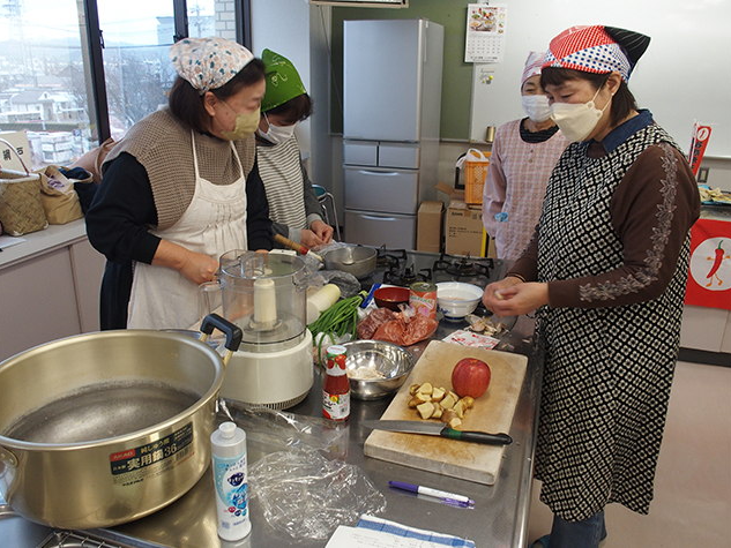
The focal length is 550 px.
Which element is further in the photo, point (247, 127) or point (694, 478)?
point (694, 478)

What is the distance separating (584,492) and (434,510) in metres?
0.79

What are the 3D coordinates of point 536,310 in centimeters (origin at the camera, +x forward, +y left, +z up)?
(167, -52, -11)

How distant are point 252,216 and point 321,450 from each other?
1166 millimetres

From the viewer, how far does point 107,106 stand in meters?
3.53

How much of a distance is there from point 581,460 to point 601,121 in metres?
0.89

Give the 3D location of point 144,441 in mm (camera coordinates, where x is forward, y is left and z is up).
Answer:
(735, 293, -222)

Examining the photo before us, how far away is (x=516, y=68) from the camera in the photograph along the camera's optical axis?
457 cm

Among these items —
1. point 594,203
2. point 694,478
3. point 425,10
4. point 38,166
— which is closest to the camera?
point 594,203

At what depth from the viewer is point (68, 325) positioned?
2.73m

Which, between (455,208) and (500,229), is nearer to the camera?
(500,229)

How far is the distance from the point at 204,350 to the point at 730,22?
4.62 metres

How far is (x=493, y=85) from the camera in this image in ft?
15.4

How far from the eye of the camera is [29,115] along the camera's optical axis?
3125 mm

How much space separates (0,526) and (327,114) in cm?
477

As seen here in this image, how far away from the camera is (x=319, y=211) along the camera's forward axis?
99.9 inches

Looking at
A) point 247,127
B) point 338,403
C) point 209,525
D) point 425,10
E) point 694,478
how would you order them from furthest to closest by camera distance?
point 425,10 → point 694,478 → point 247,127 → point 338,403 → point 209,525

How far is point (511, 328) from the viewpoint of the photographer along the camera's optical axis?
1.62 m

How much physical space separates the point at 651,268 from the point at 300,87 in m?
1.50

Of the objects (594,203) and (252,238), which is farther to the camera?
(252,238)

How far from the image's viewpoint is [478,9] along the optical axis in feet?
14.9

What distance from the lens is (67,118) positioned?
332 cm

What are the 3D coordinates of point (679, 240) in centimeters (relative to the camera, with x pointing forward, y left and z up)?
(125, -71, 8)
